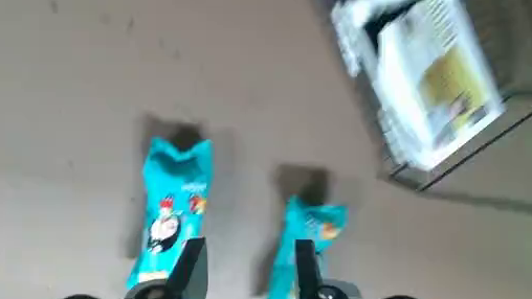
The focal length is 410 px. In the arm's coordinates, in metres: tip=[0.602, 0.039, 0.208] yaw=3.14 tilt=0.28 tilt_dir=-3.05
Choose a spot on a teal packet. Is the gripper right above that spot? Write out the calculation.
Teal packet: at (176, 176)
Spot straight below the gripper: (203, 166)
Gap right in the picture ≈ -0.022 m
Gap up in the picture ≈ -0.004 m
Picture right, in the arm's axes = (cos(yaw), sin(yaw)) = (cos(3.14), sin(3.14)) = (-1.000, 0.002)
Picture up, in the arm's axes = (-sin(yaw), cos(yaw)) = (-0.002, -1.000)
Move = gap right · picture right + gap up · picture up = -0.022 · (-1.000, 0.002) + (-0.004) · (-0.002, -1.000) = (0.022, 0.004) m
Target = tip + move = (0.602, 0.039) + (0.022, 0.004) = (0.624, 0.043) m
Length of the move = √(0.022² + 0.004²) = 0.022 m
Lined up (within 0.02 m)? 0.022 ≥ 0.02, so no
